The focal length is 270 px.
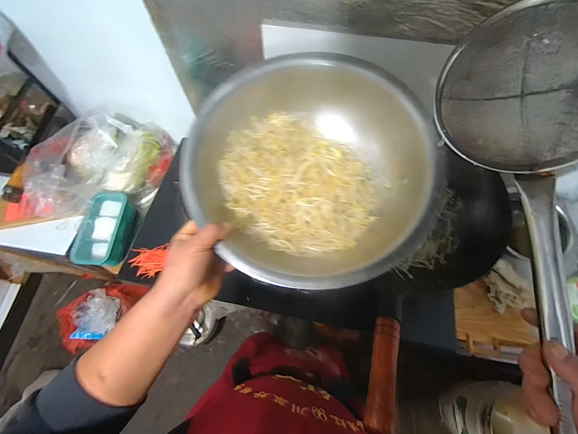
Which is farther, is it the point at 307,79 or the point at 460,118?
the point at 307,79

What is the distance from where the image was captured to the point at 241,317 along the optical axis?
1.393m

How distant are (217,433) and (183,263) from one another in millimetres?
191

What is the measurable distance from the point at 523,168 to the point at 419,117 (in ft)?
0.465

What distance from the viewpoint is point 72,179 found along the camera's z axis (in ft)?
2.308

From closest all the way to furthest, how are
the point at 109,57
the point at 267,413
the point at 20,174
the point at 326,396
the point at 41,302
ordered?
the point at 267,413 < the point at 326,396 < the point at 20,174 < the point at 109,57 < the point at 41,302

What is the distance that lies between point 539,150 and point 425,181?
0.116 metres

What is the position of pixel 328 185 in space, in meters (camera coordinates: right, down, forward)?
(0.062, -0.050, 0.414)

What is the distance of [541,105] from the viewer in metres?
0.303

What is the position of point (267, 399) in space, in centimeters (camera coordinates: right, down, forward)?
(-2.9, 24.3, 35.4)

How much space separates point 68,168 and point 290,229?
0.658 meters

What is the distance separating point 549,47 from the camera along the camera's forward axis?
28.7cm

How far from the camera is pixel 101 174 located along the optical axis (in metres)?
0.695

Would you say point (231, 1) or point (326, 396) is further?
point (231, 1)

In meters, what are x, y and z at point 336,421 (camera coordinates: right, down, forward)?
(0.063, 0.269, 0.349)

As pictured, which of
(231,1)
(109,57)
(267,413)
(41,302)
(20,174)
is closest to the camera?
(267,413)

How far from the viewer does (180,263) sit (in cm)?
30.1

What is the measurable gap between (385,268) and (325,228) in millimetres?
120

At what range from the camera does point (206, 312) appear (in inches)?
49.52

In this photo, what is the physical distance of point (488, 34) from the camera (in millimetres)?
297

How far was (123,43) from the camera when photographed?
2.784ft

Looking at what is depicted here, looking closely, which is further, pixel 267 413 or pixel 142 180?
pixel 142 180

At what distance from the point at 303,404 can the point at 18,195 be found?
0.800m
